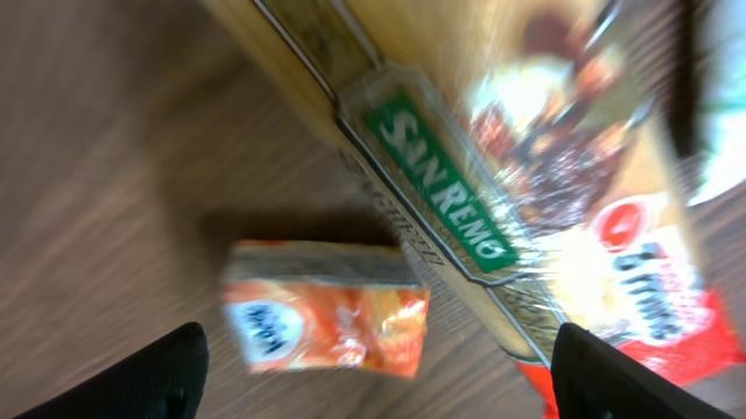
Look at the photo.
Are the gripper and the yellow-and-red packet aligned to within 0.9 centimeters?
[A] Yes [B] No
[B]
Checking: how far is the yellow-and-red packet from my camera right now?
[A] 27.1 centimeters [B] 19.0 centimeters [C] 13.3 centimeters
[C]
